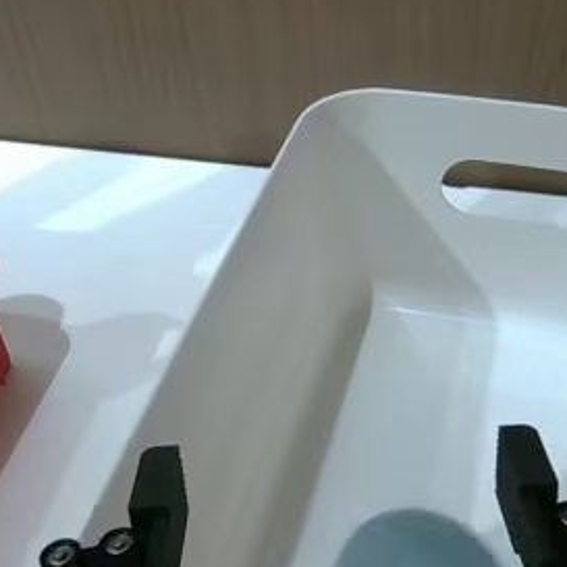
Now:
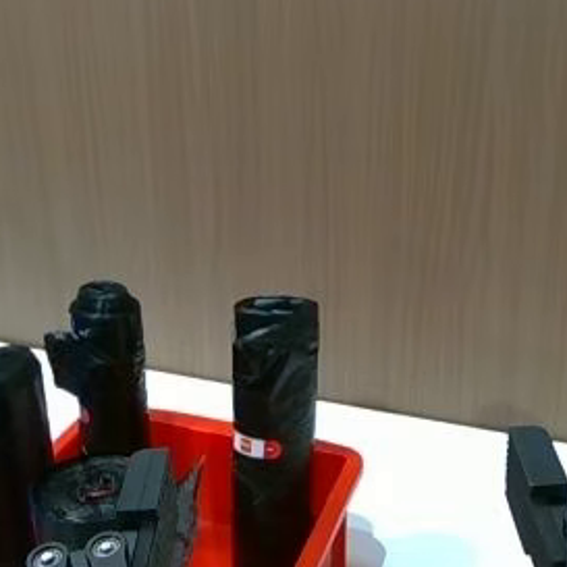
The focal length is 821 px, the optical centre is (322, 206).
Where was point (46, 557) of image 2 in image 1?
on the gripper
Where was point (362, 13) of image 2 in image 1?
out of view
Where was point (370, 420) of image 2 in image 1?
[100, 162]
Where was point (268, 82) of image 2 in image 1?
out of view
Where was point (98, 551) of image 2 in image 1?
on the gripper
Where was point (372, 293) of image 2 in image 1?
[65, 3]
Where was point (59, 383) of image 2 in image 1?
out of view
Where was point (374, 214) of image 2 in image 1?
out of view
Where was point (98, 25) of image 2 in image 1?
out of view
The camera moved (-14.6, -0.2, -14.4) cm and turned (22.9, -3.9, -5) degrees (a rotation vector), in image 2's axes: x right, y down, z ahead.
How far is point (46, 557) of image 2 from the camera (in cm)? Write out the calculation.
Match in image 1: it moves with the camera, so can't triangulate
Depth by eye ≈ 13.5 cm
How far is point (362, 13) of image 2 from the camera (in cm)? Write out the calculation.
Match in image 1: out of view, so can't triangulate
Depth by eye ≈ 55.2 cm
